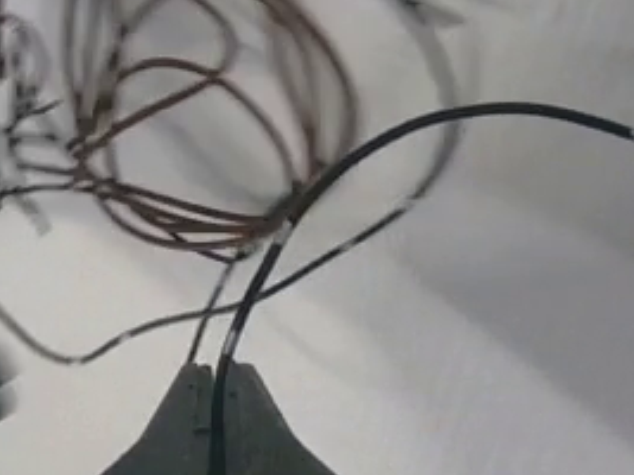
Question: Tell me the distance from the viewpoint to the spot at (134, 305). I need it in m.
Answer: Approximately 0.231 meters.

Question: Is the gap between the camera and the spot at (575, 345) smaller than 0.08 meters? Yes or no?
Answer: no

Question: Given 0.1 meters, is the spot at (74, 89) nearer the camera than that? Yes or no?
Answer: no

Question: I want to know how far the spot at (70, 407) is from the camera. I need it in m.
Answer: The spot at (70, 407) sits about 0.260 meters away.

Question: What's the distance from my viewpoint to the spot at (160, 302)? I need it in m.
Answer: It's 0.224 meters away.

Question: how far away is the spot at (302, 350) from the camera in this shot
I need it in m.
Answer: That's 0.195 meters.

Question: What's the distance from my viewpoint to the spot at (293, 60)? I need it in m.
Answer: That's 0.181 meters.

